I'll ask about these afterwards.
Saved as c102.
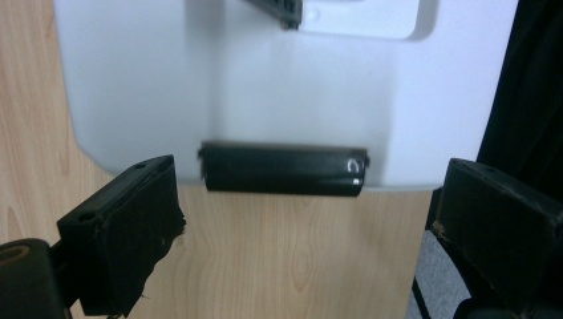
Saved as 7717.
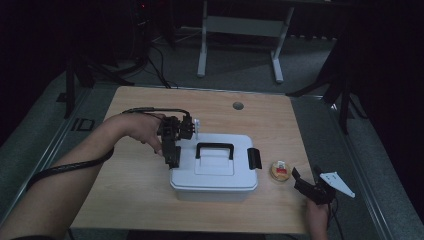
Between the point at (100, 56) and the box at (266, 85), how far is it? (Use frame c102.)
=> ~6.4 centimetres
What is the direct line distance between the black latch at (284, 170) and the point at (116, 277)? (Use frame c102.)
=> ~7.1 centimetres
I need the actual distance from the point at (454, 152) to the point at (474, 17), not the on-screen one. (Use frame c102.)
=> ~5.5 centimetres
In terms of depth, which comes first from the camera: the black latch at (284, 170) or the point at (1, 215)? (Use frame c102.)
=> the black latch at (284, 170)
